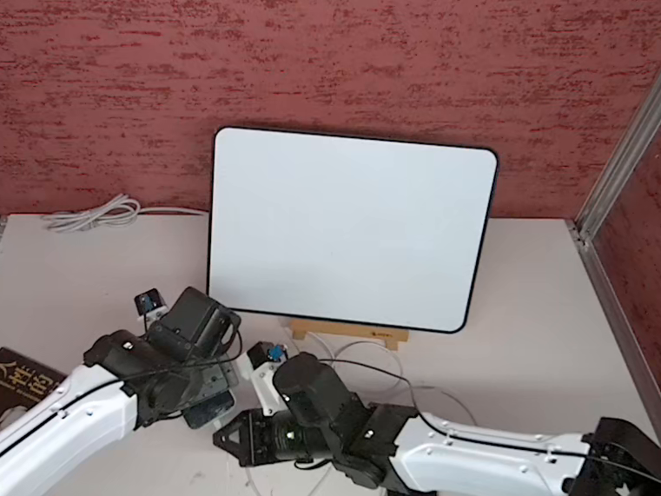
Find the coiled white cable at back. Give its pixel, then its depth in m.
(61, 221), 1.193 m
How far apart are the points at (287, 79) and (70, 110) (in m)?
0.373
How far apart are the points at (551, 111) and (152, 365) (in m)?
0.867
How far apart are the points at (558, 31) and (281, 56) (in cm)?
42.7
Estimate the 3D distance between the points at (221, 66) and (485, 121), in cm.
47.0
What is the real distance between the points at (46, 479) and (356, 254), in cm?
60.3
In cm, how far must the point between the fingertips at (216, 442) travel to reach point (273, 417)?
11.1
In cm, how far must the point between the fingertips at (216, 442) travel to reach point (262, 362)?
13.7
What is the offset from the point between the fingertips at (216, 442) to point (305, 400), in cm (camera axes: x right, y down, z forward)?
10.4, -8.6, -16.1
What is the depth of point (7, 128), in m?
1.108
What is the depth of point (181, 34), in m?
0.965
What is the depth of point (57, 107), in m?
1.072
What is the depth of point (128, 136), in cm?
112.0
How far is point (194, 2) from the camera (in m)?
0.926
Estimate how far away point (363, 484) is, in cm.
64.6
